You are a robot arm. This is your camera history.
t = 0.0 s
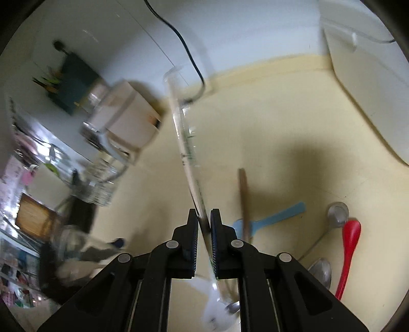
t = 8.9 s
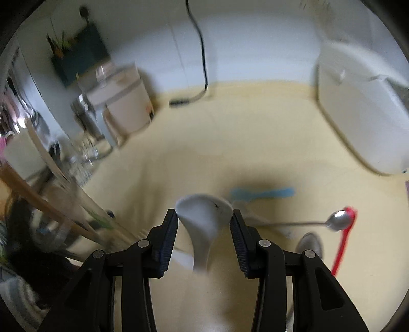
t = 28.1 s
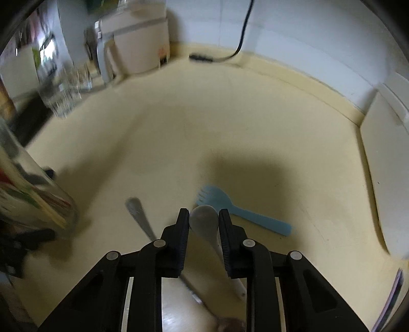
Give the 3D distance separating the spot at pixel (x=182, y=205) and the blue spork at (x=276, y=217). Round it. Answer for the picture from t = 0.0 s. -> 6 inches
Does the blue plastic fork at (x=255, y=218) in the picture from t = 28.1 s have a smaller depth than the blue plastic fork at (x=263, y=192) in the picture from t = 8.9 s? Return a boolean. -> true
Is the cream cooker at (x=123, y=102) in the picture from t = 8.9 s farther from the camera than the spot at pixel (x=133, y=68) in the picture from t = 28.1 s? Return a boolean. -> true
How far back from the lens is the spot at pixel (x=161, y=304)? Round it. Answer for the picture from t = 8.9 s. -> 6 inches
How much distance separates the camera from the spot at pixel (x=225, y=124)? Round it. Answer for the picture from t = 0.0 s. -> 12 inches
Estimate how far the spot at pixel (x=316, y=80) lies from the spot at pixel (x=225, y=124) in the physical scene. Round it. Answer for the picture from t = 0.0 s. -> 10 inches
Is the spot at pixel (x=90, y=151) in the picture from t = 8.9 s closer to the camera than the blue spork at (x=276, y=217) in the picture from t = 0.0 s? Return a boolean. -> false
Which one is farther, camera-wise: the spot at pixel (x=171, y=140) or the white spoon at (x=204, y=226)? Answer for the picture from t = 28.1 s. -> the spot at pixel (x=171, y=140)
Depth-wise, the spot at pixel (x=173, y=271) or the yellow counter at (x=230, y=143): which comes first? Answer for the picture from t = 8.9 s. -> the spot at pixel (x=173, y=271)
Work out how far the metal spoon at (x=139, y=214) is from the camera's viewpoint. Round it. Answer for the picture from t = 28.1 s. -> 6 inches
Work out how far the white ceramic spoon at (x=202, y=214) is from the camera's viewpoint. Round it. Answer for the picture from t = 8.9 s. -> 5 inches
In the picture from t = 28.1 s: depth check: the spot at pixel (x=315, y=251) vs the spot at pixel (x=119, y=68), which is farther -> the spot at pixel (x=119, y=68)
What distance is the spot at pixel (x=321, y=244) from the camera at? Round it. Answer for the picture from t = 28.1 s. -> 5 inches
